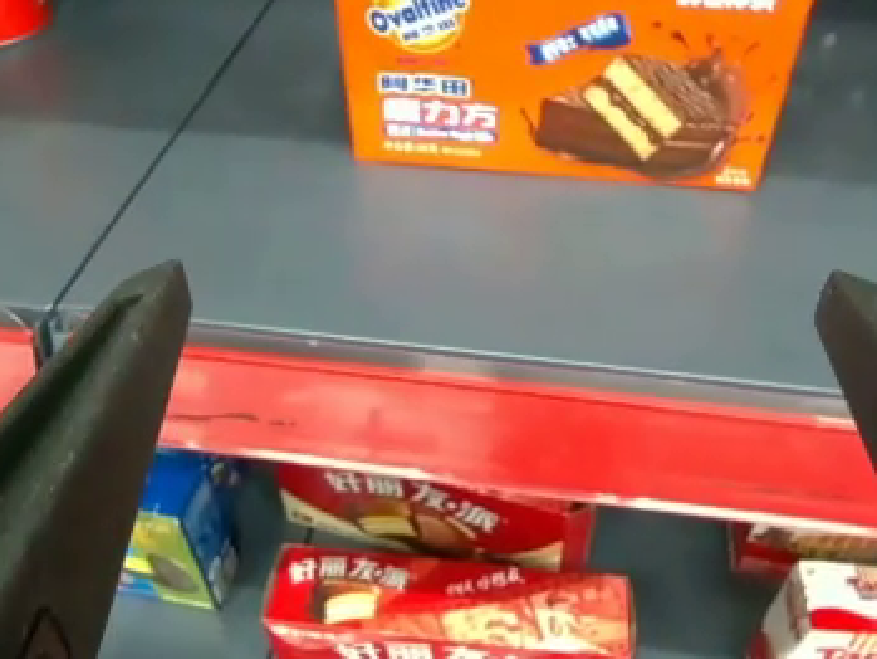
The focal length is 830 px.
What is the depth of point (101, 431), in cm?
9.2
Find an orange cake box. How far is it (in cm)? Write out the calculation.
Location: (413, 630)
Endpoints: (265, 614), (632, 653)
Apparent span = √((632 - 265)² + (653 - 614)²) = 369 px
Physical span ≈ 22.9 cm
Distance from the camera = focal length × physical span / apparent span = 830 × 22.9 / 369 = 51.5 cm
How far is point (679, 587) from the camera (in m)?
0.627
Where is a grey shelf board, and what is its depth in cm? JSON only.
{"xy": [637, 287], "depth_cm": 32.3}
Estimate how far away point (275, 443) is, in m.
0.308
